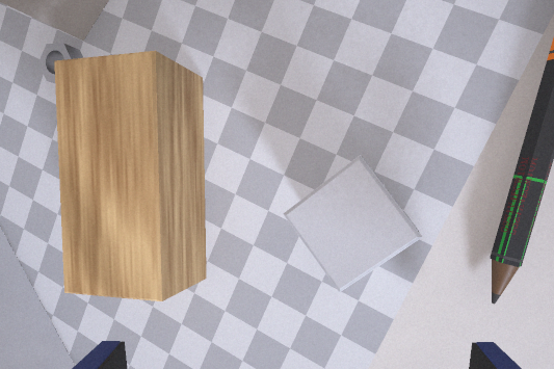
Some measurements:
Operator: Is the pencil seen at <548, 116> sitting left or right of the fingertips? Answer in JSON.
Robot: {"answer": "right"}
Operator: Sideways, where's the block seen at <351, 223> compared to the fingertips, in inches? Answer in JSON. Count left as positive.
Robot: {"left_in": -0.6}
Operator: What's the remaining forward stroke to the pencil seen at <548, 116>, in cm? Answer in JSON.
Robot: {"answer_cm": 1.8}
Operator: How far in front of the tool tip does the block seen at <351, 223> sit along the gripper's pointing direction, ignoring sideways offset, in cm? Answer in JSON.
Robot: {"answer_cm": 0.8}
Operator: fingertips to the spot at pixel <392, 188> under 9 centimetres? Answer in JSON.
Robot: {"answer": true}
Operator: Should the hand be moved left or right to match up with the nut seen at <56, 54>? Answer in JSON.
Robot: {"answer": "left"}
